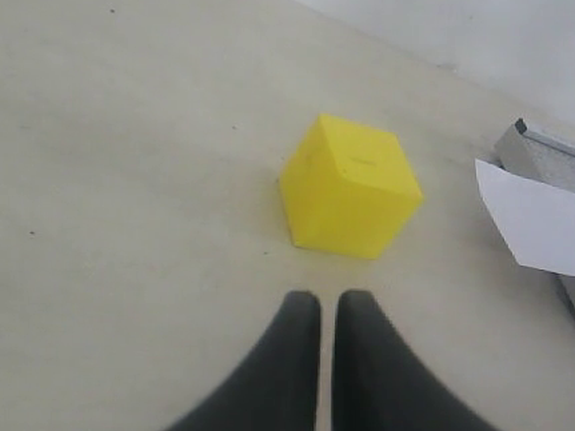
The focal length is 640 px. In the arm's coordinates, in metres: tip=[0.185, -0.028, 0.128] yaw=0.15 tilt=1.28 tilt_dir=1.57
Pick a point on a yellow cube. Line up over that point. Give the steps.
Yellow cube: at (348, 184)
Where the gripper would land: below the image
Error right in the image ≈ 0.073 m
Error up in the image ≈ 0.206 m
Image right, in the arm's axes = (cos(yaw), sin(yaw)) = (cos(0.15), sin(0.15)) = (0.989, 0.149)
Image up, in the arm's axes = (-sin(yaw), cos(yaw)) = (-0.149, 0.989)
Move = error right × image right + error up × image up = 0.073 × (0.989, 0.149) + 0.206 × (-0.149, 0.989) = (0.042, 0.215) m
New position = tip + move = (0.185, -0.028) + (0.042, 0.215) = (0.227, 0.187) m
Length of the move = √(0.042² + 0.215²) = 0.219 m
Lined up before the move (within 0.02 m)? 0.219 ≥ 0.02, so no
